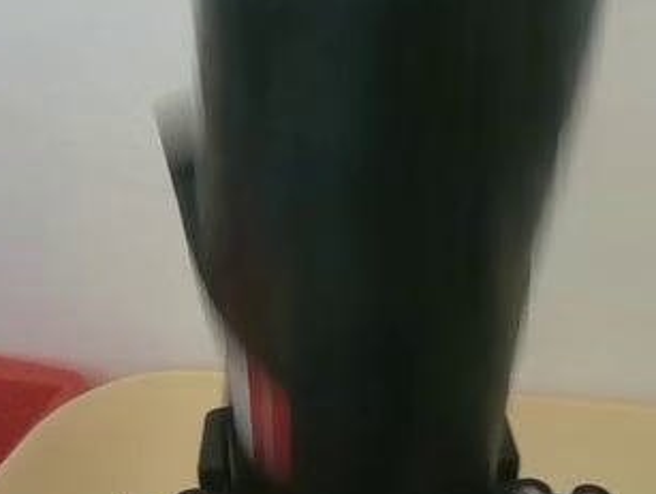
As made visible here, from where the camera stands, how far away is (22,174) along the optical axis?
13.90 inches

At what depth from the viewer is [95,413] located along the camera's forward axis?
1.143 ft

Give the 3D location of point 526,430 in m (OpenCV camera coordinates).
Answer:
(0.077, 0.071, 0.327)

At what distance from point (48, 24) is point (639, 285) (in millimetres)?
245

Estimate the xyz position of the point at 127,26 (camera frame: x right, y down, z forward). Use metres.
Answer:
(-0.075, -0.082, 0.314)

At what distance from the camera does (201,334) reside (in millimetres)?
368

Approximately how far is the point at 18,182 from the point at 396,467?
0.891ft

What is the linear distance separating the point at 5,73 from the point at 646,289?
262mm

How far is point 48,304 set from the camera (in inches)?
15.01

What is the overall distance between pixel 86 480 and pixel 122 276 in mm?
87

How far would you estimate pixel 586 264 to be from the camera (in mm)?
316

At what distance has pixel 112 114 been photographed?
0.332m

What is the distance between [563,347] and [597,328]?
1.6 centimetres

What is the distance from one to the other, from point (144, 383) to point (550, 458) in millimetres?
168

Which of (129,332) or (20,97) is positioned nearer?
(20,97)

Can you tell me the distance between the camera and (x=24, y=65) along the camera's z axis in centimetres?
33.0

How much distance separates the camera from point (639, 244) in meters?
0.308

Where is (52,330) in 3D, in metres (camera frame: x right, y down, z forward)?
(-0.127, 0.038, 0.387)

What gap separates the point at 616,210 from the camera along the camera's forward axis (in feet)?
1.000
